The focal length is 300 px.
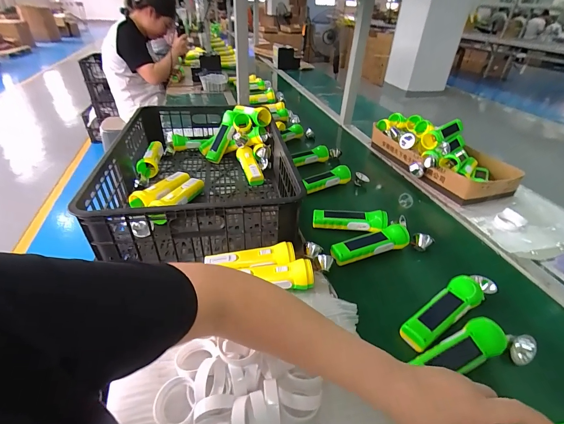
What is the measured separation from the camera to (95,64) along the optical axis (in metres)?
1.166

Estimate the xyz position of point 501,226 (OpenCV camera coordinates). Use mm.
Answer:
(474, 32, 640)

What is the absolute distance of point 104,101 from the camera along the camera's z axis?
134.8 cm

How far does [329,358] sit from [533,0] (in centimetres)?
272.2

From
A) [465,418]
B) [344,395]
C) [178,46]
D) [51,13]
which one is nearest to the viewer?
[465,418]

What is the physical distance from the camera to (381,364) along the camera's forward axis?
299 mm

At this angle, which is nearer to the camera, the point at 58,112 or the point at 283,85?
the point at 283,85

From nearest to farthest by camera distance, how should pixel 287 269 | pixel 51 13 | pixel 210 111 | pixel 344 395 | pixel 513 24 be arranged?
pixel 344 395 → pixel 287 269 → pixel 210 111 → pixel 51 13 → pixel 513 24

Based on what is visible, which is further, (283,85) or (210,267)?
(283,85)

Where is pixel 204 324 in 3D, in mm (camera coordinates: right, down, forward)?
(-80, 117, 308)

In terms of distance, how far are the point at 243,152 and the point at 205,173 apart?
0.117 metres

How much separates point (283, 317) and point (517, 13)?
2739 millimetres

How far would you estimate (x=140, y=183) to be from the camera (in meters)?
0.691

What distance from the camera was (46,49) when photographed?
1.715 m

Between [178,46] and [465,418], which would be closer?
[465,418]

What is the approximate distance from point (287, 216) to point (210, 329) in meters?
0.254

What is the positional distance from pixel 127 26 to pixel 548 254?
120.2 cm

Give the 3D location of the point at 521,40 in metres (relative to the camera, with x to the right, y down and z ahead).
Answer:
(1.658, -1.183, 2.045)

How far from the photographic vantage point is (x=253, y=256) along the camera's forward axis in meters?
0.525

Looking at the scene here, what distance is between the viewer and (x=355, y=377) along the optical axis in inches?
11.33

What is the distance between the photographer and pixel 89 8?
1.515m

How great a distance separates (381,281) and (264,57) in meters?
1.384

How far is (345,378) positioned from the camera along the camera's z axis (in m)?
0.289
